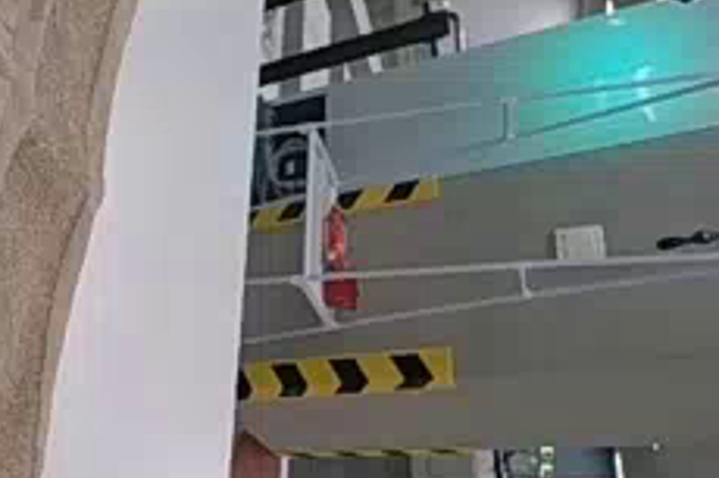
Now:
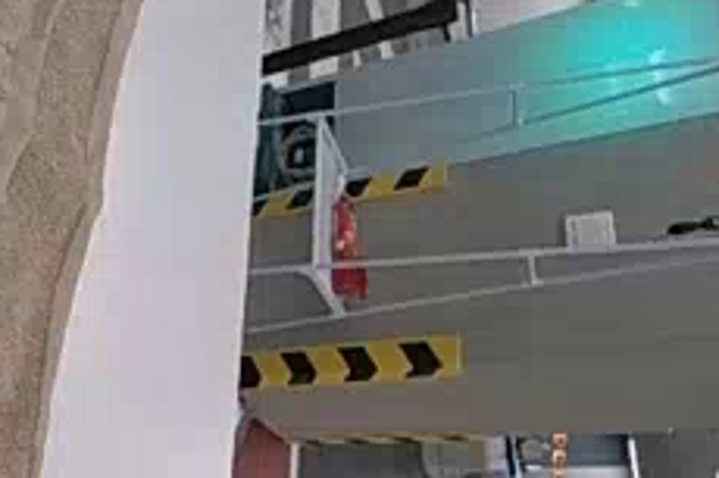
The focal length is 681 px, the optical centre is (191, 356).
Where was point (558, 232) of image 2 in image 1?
[547, 245]
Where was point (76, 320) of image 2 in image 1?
[75, 317]
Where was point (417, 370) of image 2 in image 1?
[408, 382]
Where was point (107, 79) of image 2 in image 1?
[109, 68]
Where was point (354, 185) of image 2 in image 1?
[346, 197]
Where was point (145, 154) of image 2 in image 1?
[146, 149]
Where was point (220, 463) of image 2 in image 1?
[221, 471]
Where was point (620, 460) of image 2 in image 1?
[606, 475]
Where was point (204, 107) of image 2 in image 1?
[205, 105]
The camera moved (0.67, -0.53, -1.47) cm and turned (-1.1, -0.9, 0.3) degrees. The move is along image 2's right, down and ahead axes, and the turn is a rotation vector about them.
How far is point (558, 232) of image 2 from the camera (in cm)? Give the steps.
Same point in image 1: (547, 245)
Lens distortion: small
Corrected for the turn = (547, 245) rotated by (1.1, 0.9, -0.3) degrees = (561, 229)
Parallax in x = 561 - 558 = 3 px, too small to triangulate
Estimated depth ≈ 195.6 cm
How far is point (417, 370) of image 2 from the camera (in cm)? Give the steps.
Same point in image 1: (408, 382)
Lens distortion: small
Corrected for the turn = (408, 382) rotated by (1.1, 0.9, -0.3) degrees = (420, 368)
Parallax in x = 420 - 417 = 3 px, too small to triangulate
Estimated depth ≈ 203.4 cm
